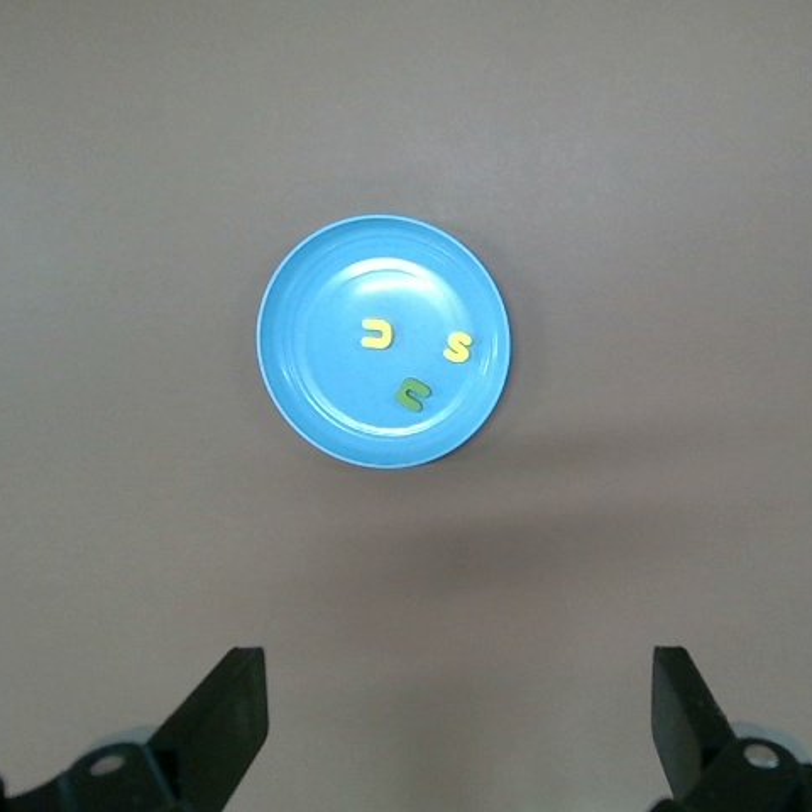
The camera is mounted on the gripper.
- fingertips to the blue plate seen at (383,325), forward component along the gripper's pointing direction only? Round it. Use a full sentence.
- The forward distance from the fingertips along the gripper's pointing direction to the blue plate seen at (383,325) is 15 in.
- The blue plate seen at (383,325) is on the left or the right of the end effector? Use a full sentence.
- With the gripper as reference, the blue plate seen at (383,325) sits to the left.
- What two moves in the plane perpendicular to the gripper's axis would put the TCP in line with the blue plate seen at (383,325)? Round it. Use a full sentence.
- In the gripper's frame, pointing the fingers straight at the blue plate seen at (383,325) calls for a shift of 3 in left and 4 in up.
